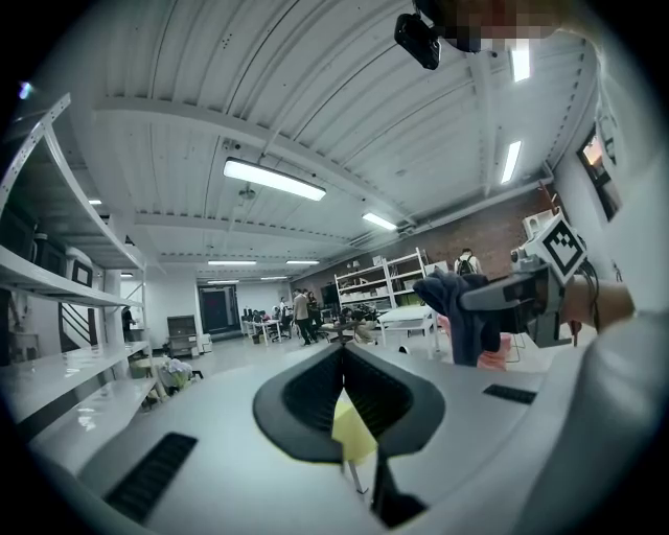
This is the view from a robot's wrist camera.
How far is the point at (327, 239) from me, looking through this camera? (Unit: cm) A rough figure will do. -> 427 cm
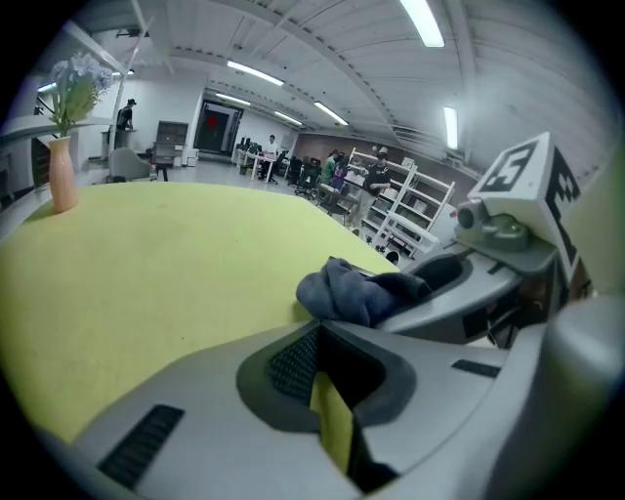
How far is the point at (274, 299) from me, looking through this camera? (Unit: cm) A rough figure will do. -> 14 cm
